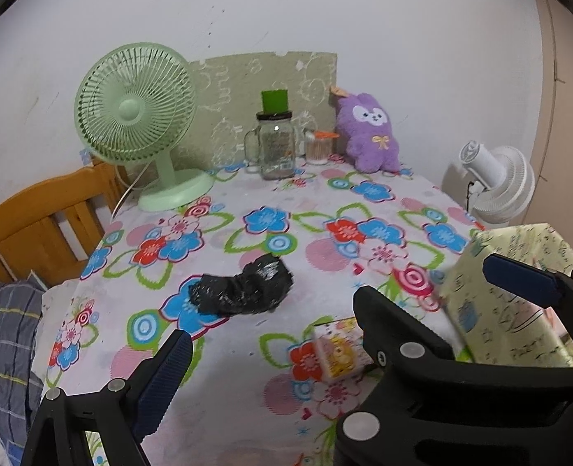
Compute the depth of the yellow cartoon packet seen at (339,348) in camera coordinates. In m, please. A rough figure will do. Reply in plain English. The camera is 0.19 m from the yellow cartoon packet seen at (339,348).
Which object has the greater depth, the crumpled black bag seen at (242,290) or the flowered tablecloth seen at (267,222)? Reply in plain English. The flowered tablecloth sits farther back.
whether the surface at (203,81) is farther from the viewer than the surface at (398,335)
Yes or no? Yes.
